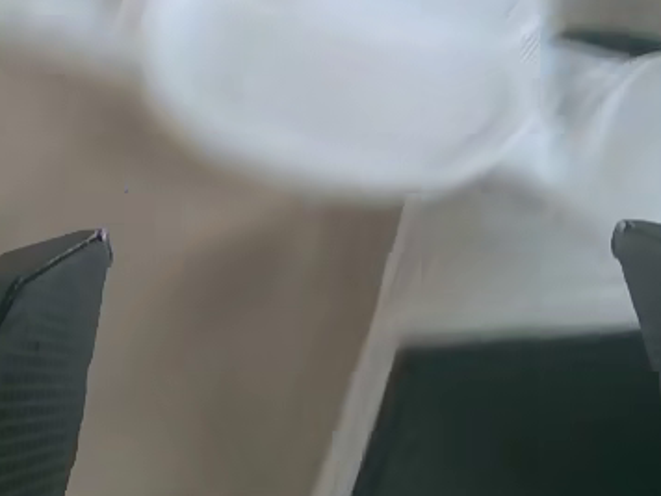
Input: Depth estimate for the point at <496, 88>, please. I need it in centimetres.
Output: The point at <496, 88> sits about 13.3 cm away.
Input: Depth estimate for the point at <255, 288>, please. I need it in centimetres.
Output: The point at <255, 288> sits about 15.2 cm away.
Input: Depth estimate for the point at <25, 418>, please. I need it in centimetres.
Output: The point at <25, 418> sits about 7.1 cm away.
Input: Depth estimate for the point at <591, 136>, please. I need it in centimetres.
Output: The point at <591, 136> sits about 13.7 cm away.
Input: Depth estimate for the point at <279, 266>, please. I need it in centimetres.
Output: The point at <279, 266> sits about 15.8 cm away.
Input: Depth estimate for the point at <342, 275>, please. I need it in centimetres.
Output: The point at <342, 275> sits about 16.2 cm away.
